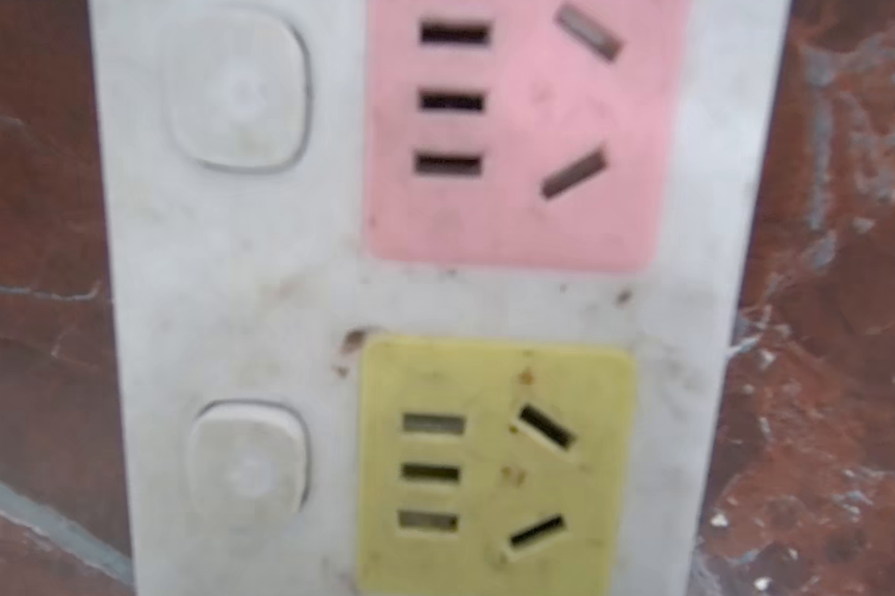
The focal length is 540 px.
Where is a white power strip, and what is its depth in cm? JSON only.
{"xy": [436, 118], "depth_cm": 6.0}
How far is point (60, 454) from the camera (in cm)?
10.5
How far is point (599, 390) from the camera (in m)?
0.066
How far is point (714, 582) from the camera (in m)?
0.104
